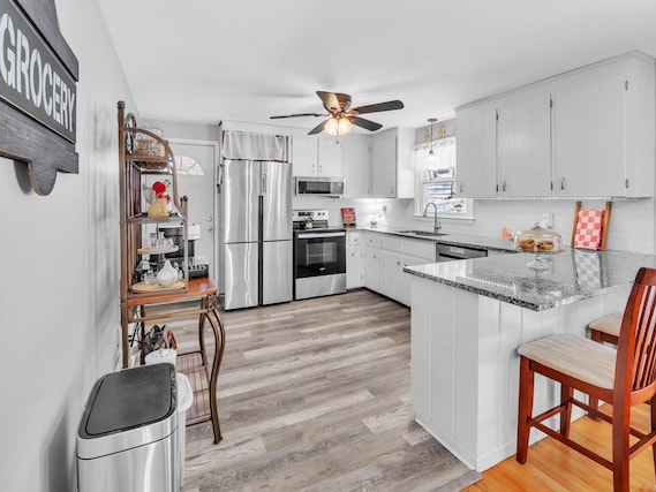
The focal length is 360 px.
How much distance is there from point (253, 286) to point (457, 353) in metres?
3.34

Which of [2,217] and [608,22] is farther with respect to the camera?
[608,22]

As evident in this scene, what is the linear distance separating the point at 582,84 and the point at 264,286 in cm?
391

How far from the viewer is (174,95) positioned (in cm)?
364

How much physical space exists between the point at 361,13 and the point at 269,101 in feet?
6.31

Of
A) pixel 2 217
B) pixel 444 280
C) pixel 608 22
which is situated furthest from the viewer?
pixel 608 22

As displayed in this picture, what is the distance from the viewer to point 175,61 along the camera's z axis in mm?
2822

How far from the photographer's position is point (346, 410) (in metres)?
2.32

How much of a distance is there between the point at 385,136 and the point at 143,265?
151 inches

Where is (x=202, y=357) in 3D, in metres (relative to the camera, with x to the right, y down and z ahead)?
(-1.01, 0.91, 2.97)

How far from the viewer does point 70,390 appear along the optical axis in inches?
55.8

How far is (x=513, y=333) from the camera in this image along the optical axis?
181 cm

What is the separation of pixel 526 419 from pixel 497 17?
223cm

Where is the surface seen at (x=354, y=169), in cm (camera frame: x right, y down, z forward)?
(41, -116, 551)

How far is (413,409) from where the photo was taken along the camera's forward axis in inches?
88.7

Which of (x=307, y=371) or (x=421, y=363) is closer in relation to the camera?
(x=421, y=363)

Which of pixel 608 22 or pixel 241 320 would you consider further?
pixel 241 320

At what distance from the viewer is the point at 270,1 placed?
1.99 metres

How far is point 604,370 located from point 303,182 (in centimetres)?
419

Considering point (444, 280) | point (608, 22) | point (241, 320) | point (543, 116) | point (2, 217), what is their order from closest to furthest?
point (2, 217), point (444, 280), point (608, 22), point (543, 116), point (241, 320)

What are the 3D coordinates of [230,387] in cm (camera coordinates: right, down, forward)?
(-71, 103, 266)

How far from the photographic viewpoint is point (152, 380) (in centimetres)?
144

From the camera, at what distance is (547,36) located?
7.61 ft
